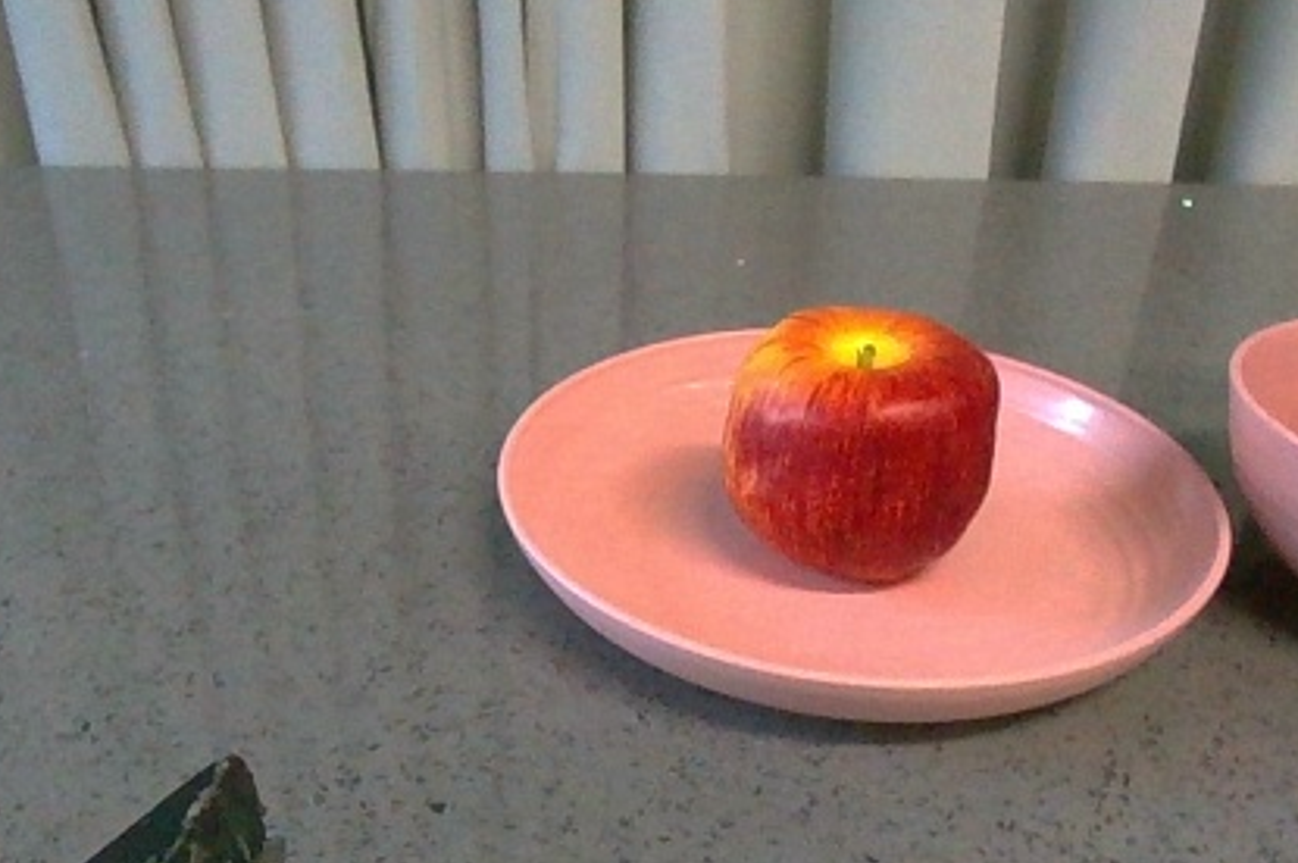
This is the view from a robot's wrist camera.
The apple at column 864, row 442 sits 30 centimeters from the camera.
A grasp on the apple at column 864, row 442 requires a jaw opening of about 7 centimeters.
